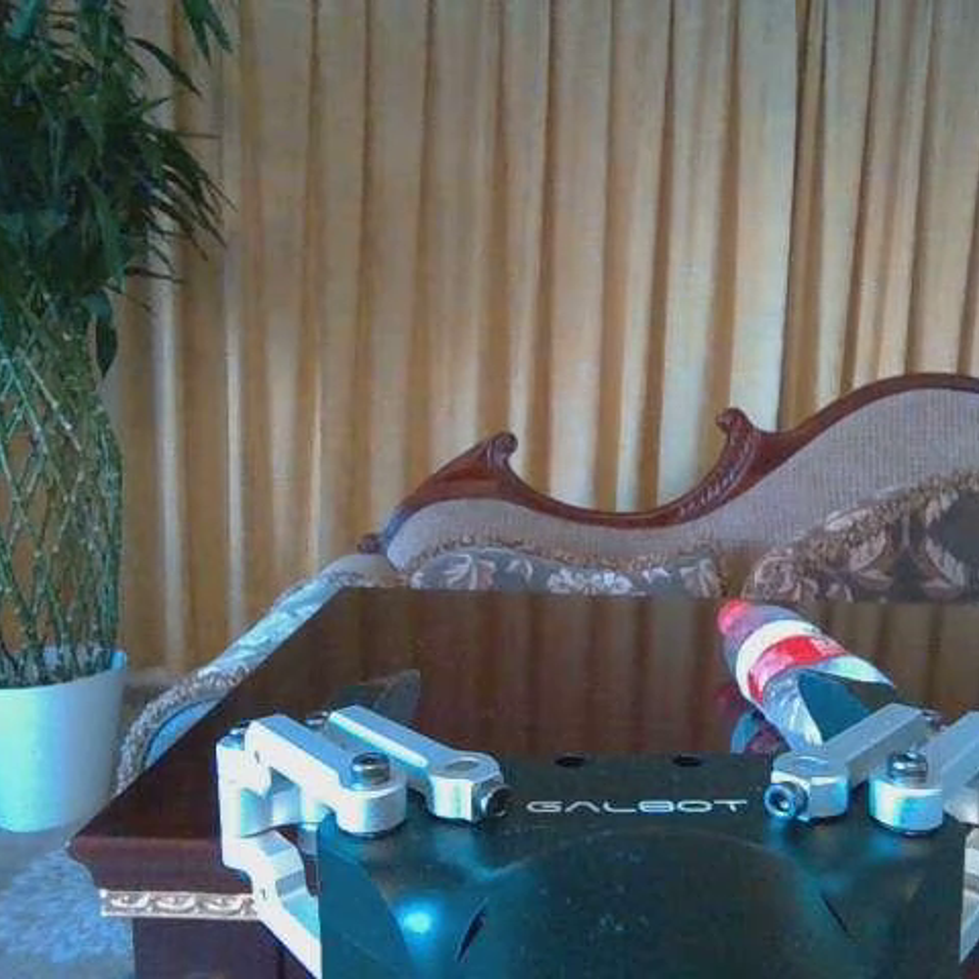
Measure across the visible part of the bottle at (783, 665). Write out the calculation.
True size ≈ 6.2 cm
Edges: (748, 698), (820, 632)
Apparent size = sqrt((820 - 748)^2 + (698 - 632)^2) = 98 px
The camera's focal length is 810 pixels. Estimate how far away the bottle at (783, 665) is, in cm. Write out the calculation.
Depth = focal length * true size / apparent size = 810 * 6.2 / 98 = 51.2 cm
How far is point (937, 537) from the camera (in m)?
1.73
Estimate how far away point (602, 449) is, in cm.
248.8
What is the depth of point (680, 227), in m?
2.41
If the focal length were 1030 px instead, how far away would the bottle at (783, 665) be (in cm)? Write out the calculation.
Depth = focal length * true size / apparent size = 1030 * 6.2 / 98 = 65.2 cm
